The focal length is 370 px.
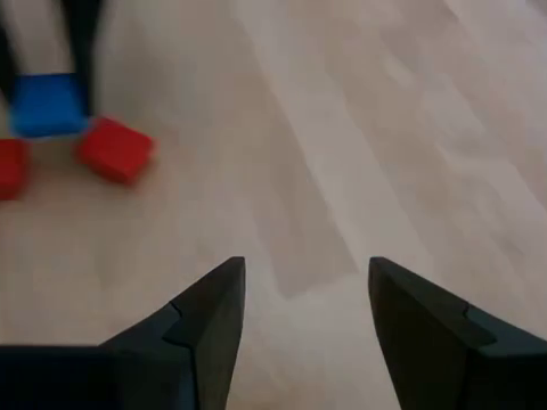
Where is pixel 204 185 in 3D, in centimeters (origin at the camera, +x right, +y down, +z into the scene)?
(-4.3, -1.3, 23.2)

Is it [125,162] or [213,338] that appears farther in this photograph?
[125,162]

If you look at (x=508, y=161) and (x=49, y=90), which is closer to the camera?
(x=49, y=90)

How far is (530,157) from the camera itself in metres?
0.263

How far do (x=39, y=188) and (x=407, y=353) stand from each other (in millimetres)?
225

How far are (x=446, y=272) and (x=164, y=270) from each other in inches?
6.50

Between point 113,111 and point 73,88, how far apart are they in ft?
0.171

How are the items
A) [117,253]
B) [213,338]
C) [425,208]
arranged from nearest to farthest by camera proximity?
[213,338], [117,253], [425,208]

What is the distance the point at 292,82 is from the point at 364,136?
6.7cm

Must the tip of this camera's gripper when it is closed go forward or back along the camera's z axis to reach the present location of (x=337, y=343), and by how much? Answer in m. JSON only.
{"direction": "forward", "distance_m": 0.088}

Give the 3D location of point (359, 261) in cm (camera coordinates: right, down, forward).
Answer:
(5.1, 3.3, 21.8)

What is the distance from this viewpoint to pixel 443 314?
6.9 cm

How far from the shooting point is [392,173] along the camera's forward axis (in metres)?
0.247

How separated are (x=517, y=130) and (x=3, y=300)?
0.351 meters

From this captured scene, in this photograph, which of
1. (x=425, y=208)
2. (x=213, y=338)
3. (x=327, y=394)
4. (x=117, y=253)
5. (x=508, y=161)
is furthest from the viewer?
(x=508, y=161)

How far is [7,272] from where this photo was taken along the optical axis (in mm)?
198

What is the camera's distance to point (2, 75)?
0.189m

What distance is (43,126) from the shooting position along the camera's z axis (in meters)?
0.187

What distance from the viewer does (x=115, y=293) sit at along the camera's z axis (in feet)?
0.651

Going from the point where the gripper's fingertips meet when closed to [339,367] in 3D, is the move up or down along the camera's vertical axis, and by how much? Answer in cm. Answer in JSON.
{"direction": "down", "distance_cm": 6.6}

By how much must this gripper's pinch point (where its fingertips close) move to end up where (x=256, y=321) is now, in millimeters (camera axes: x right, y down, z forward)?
(-20, 44, 89)

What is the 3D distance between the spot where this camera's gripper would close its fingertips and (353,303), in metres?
0.110

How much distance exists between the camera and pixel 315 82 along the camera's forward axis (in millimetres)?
277

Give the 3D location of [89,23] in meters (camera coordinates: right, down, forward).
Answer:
(-0.095, -0.094, 0.189)

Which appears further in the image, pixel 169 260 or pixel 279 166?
pixel 279 166

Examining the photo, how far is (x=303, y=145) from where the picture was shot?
0.251 m

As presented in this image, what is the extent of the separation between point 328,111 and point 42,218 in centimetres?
19.7
